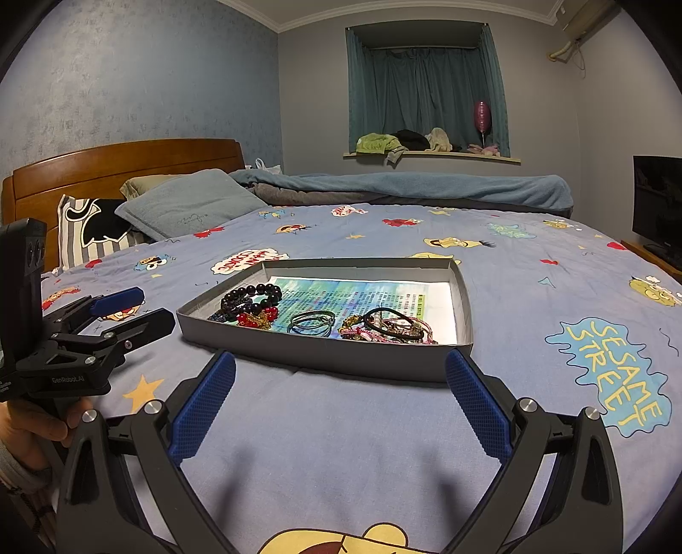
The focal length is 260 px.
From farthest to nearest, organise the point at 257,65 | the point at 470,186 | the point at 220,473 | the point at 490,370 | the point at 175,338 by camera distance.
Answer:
1. the point at 257,65
2. the point at 470,186
3. the point at 175,338
4. the point at 490,370
5. the point at 220,473

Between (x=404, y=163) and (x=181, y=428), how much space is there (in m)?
2.413

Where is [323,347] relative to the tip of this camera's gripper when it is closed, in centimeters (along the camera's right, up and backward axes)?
(-1.2, -1.4, -6.2)

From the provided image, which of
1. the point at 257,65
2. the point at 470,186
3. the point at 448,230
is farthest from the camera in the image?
the point at 257,65

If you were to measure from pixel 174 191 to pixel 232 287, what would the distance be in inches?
36.01

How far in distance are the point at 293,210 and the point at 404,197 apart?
1.670 ft

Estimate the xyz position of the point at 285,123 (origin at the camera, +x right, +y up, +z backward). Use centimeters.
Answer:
(-53.0, 159.6, -230.2)

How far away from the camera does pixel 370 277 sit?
362 mm

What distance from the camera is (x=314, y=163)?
239.0cm

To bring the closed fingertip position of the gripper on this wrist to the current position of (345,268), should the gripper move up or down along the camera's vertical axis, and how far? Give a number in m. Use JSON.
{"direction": "up", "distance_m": 0.053}

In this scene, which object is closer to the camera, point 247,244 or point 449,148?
point 247,244

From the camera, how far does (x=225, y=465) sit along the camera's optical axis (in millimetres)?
117

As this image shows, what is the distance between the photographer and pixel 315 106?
7.027 ft

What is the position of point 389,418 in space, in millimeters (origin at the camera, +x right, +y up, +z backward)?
(33, -89, -149)

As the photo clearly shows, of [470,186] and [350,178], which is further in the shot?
[350,178]

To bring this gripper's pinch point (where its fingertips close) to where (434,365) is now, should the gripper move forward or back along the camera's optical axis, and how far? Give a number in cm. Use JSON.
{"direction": "forward", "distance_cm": 3.8}

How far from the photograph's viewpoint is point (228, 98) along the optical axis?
5.209 ft

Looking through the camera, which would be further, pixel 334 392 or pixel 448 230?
pixel 448 230

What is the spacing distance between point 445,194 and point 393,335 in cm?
102.5

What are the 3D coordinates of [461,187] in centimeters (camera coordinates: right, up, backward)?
(55.3, 41.2, -102.6)

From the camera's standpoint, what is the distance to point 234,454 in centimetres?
12.6

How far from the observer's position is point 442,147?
204.9 cm

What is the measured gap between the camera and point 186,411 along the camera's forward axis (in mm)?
66

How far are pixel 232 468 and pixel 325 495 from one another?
0.057 metres

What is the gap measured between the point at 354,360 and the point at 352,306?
121mm

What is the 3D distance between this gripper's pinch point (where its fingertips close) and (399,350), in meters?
0.059

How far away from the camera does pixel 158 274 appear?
49.5cm
